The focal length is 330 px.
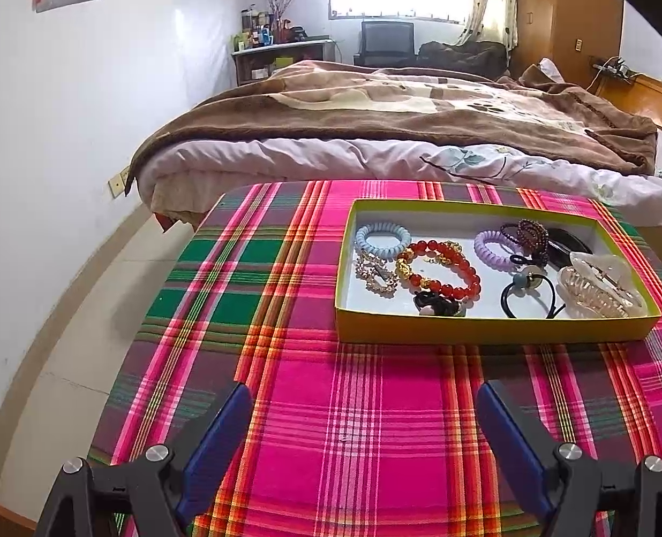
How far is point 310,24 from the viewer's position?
2235 millimetres

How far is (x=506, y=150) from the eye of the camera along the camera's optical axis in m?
0.636

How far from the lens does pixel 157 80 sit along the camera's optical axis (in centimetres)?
138.8

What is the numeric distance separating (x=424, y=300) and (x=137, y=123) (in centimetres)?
170.0

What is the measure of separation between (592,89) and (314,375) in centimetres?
238.9

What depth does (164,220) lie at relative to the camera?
0.855 m

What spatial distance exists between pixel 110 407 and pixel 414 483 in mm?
221

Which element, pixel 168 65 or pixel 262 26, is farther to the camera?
pixel 262 26

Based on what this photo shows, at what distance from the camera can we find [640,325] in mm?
177

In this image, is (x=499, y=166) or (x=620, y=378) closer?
(x=620, y=378)

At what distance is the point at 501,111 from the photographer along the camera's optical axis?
38.73 inches

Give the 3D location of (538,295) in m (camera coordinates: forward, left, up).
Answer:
(0.243, -0.178, -0.021)

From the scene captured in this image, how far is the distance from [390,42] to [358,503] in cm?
287.0

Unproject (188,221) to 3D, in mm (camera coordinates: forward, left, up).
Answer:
(769, 358, 121)

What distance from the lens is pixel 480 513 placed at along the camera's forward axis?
128 mm

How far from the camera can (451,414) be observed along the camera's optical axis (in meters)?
0.179

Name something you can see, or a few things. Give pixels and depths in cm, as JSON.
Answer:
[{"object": "plaid tablecloth", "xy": [370, 428], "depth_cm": 17.8}, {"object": "shallow yellow-green cardboard tray", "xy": [477, 332], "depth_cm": 20.4}]
